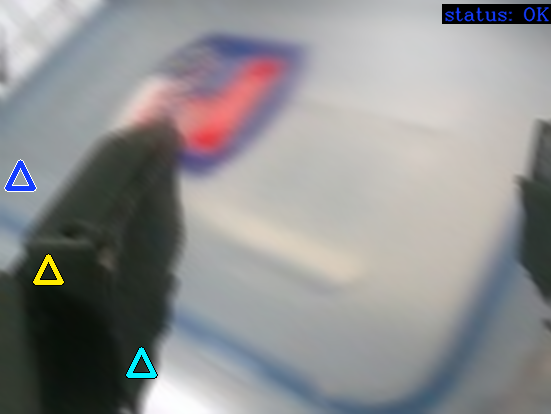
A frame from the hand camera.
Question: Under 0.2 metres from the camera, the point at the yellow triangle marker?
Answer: yes

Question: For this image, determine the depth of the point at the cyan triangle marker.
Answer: about 0.086 metres

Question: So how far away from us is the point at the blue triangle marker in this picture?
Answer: about 0.218 metres

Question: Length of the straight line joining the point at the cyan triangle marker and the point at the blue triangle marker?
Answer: about 0.150 metres

